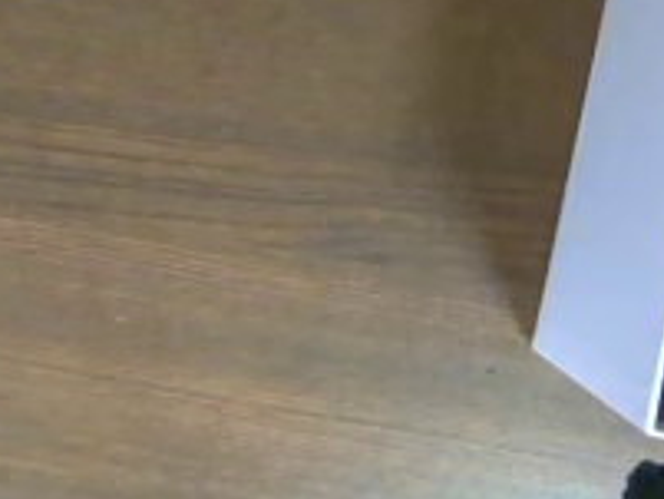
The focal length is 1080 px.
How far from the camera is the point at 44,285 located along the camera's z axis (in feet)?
1.304

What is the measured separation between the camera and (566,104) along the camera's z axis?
1.378 ft

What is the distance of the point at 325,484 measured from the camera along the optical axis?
0.431 m

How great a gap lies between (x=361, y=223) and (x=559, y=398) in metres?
0.103

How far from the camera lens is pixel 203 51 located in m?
0.392

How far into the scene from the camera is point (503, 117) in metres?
0.417

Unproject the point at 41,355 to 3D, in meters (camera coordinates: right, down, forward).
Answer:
(-0.111, 0.041, 0.402)

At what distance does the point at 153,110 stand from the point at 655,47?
17.1 cm

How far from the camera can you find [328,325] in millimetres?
419

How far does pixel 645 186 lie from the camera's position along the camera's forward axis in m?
0.365

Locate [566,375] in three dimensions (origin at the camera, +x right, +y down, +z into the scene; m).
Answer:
(0.086, 0.046, 0.439)

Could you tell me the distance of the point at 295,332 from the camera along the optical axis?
418mm

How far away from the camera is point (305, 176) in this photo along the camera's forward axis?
408mm

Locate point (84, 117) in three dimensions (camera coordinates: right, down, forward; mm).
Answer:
(-92, -49, 389)

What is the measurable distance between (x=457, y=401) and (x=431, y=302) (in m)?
0.040

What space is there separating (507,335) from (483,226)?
4.3cm

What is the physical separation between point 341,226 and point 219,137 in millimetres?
57
